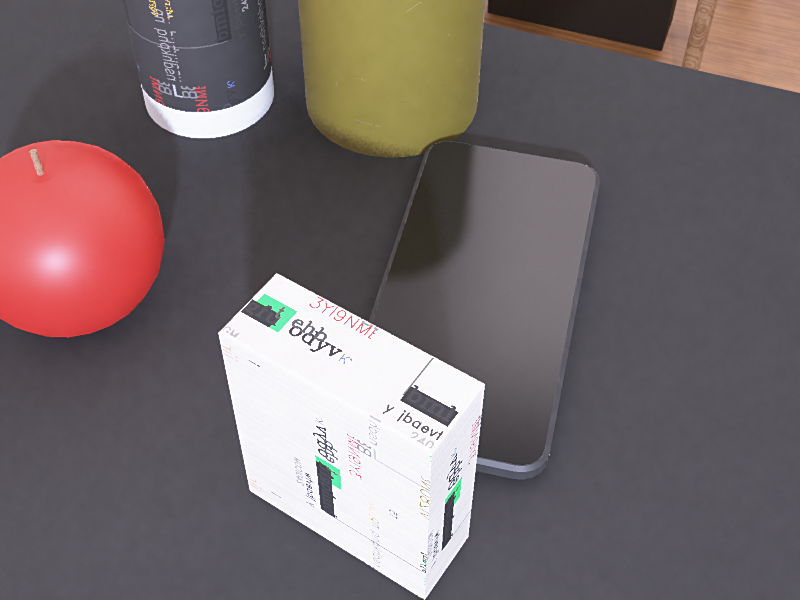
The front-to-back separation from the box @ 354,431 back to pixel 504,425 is 3 inches.
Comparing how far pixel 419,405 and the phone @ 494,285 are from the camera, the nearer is pixel 419,405.
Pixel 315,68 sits 19 inches from the camera.
